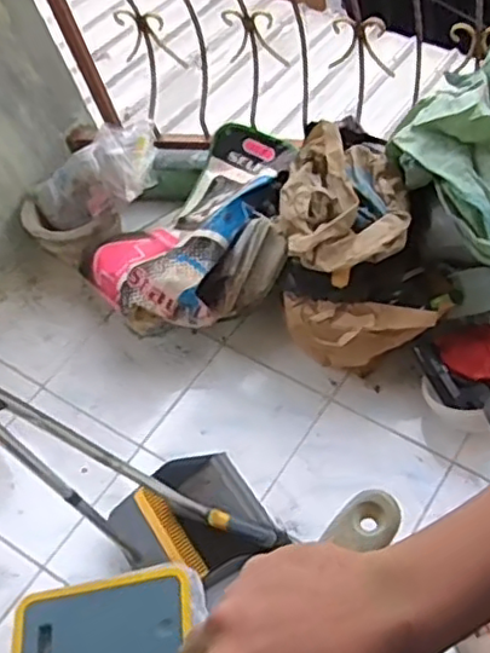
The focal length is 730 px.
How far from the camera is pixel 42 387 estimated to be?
1.69m

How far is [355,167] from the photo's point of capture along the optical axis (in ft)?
4.59

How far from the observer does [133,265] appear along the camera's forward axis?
63.37 inches

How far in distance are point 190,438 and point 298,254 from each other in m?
0.48

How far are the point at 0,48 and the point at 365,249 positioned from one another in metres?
0.94

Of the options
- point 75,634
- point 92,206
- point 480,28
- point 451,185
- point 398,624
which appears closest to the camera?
point 398,624

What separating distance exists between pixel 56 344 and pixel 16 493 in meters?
0.34

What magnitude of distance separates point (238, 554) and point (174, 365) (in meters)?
0.49

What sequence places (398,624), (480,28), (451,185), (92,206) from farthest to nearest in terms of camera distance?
(92,206)
(480,28)
(451,185)
(398,624)

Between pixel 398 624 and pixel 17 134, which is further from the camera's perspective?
pixel 17 134

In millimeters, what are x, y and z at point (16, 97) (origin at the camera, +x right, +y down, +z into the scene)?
(-500, -513, 1732)

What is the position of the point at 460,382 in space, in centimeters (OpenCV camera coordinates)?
(43.9, 11.5, 142.6)

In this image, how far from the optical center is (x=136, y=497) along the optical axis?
1.40m

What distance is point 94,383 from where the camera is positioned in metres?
1.68

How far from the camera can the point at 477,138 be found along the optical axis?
1.28m

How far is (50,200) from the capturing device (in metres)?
1.78

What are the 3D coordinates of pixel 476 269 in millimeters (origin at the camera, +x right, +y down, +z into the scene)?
(451, -111, 1362)

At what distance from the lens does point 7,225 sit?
1.82 m

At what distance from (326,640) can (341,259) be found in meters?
1.05

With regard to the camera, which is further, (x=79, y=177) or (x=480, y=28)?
(x=79, y=177)

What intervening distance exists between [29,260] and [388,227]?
97.2 centimetres

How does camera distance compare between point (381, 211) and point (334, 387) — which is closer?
point (381, 211)

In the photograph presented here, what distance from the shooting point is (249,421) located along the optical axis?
5.150 ft
